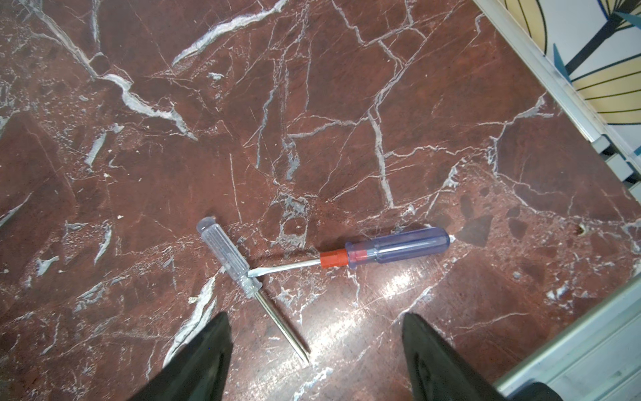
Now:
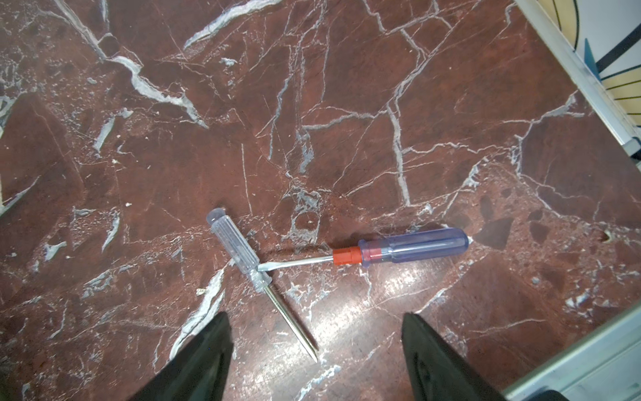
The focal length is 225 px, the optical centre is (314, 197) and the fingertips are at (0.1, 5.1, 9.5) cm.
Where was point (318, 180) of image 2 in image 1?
[304, 186]
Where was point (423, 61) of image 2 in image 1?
[400, 70]
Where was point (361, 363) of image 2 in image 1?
[352, 364]
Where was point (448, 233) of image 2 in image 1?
[430, 232]
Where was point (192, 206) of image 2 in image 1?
[182, 215]
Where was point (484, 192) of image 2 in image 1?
[464, 191]
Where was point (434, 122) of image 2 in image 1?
[414, 126]
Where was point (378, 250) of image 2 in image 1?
[363, 251]
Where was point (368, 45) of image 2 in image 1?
[348, 56]
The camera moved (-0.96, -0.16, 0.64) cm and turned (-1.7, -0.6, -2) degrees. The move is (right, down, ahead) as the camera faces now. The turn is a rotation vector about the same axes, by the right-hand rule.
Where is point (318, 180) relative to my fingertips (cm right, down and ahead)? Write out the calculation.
Same point in image 1: (304, 186)
Lens distortion: small
Without the rotation = (304, 186) rotated by (1.7, 0.6, 2) degrees = (307, 179)
Shift in x = 307 − 318 = -11 px
Pixels from centre = 307 − 314 = -7 px
Depth = (focal length × move right − pixels from centre × move ahead) / shift = (225 × (-0.96) − (-7) × 0.64) / (-11) = (-216 − (-4.48)) / (-11) = -211.52 / (-11) = 19.2 cm
Right of the camera ≈ 0.3 cm
Down from the camera ≈ -1.3 cm
Offset = (right, down, depth) − fingertips = (0.3, -1.3, 19.2) − (0.1, 5.1, 9.5) = (0.2, -6.4, 9.7) cm
Would the fingertips close on that exact spot? no
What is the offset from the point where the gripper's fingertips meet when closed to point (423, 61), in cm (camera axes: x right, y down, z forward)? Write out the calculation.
Same point in image 1: (400, 70)
Lens distortion: small
Without the rotation = (400, 70) rotated by (1.7, 0.6, 2) degrees = (409, 64)
Shift in x = 409 − 423 = -14 px
Pixels from centre = 409 − 314 = 95 px
Depth = (focal length × move right − pixels from centre × move ahead) / shift = (225 × (-0.96) − 95 × 0.64) / (-14) = (-216 − 60.8) / (-14) = -276.8 / (-14) = 19.8 cm
Right of the camera ≈ 9.5 cm
Down from the camera ≈ -11.2 cm
Offset = (right, down, depth) − fingertips = (9.5, -11.2, 19.8) − (0.1, 5.1, 9.5) = (9.4, -16.3, 10.3) cm
Would the fingertips close on that exact spot? no
